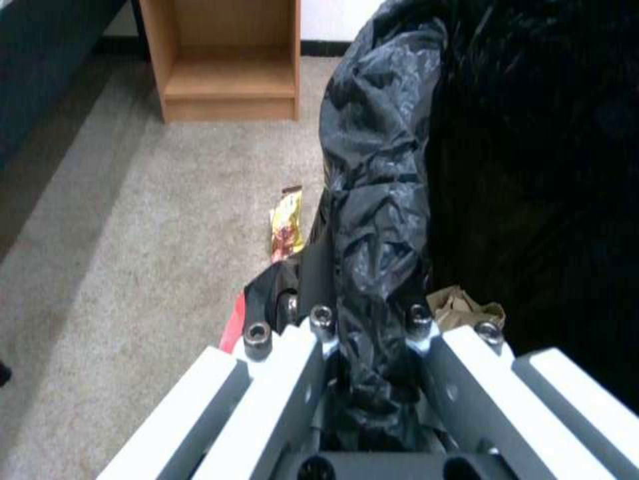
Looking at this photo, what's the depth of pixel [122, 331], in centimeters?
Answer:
54.0 centimeters.
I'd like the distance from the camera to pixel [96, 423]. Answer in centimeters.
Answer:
45.7 centimeters.
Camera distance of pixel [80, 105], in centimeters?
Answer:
92.1 centimeters.
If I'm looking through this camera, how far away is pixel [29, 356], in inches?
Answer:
19.9 inches.
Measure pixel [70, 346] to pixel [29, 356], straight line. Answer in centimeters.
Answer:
5.7 centimeters.
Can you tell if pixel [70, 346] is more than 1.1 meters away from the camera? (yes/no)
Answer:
No.
